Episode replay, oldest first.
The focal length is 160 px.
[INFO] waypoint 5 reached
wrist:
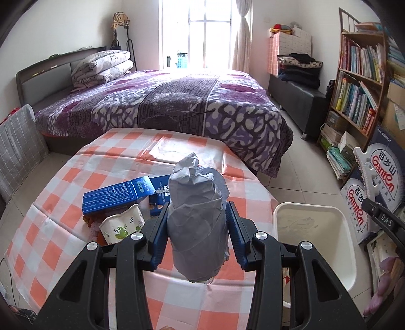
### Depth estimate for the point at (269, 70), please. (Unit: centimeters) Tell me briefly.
176.9 cm, roughly.

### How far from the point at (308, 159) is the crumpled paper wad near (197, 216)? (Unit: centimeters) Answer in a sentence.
My estimate is 107.2 cm.

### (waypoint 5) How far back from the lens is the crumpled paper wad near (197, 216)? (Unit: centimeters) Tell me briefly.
Around 8.5 cm.

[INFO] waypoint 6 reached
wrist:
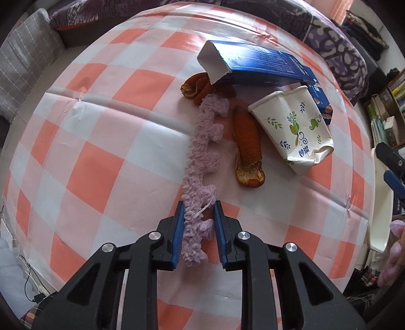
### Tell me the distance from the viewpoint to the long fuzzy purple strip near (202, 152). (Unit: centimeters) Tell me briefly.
Estimated at 13.0 cm.

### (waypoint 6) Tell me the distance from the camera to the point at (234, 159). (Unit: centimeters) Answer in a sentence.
That's 14.0 cm.

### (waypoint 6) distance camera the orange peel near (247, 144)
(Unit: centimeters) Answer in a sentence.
I'd say 12.6 cm.

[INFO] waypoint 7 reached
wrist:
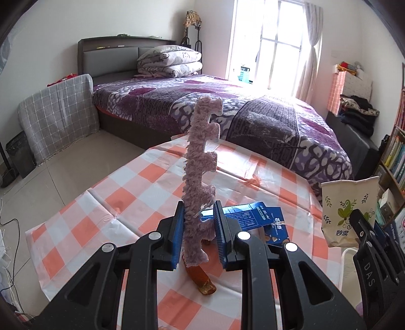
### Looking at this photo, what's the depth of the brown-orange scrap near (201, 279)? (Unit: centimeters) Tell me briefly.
About 19.0 cm from the camera.

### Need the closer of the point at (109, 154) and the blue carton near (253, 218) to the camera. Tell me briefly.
The blue carton near (253, 218).

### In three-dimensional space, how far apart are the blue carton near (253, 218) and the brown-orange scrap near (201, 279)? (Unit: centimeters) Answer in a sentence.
It comes to 13.7 cm.

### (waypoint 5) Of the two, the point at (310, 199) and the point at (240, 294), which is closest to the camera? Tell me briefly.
the point at (240, 294)

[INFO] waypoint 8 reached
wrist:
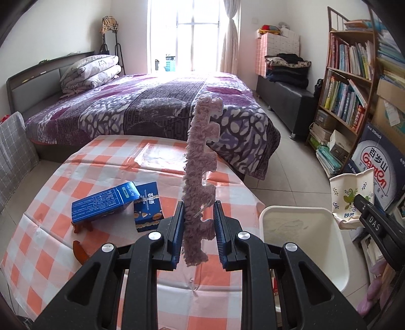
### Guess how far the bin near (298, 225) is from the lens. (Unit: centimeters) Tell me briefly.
About 32.8 cm from the camera.

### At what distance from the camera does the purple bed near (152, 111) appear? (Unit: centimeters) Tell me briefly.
51.9 cm.

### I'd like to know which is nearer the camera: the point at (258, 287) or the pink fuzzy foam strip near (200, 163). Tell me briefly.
The point at (258, 287), I think.

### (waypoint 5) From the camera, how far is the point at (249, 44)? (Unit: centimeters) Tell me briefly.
Estimated at 165.2 cm.

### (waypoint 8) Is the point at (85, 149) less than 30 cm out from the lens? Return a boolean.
false

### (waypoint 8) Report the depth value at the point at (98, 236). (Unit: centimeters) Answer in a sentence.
The depth is 23.5 cm.

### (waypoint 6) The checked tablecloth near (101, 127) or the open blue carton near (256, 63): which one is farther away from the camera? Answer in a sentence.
That's the checked tablecloth.

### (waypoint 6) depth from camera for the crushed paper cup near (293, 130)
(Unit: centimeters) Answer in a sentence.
I'd estimate 12.1 cm.

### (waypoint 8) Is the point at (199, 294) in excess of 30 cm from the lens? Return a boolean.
false

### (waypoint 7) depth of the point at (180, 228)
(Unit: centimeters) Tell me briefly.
Roughly 9.4 cm from the viewpoint.

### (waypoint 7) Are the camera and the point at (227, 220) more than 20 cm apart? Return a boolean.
false

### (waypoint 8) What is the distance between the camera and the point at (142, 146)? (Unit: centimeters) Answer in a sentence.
It's roughly 46.3 cm from the lens.

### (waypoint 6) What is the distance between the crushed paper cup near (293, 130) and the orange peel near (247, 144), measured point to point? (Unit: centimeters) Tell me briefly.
Just about 4.9 cm.

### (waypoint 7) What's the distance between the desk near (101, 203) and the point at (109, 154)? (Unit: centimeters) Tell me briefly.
Somewhere around 71.2 cm.

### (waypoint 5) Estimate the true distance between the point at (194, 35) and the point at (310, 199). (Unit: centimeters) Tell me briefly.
Close to 261.8 cm.

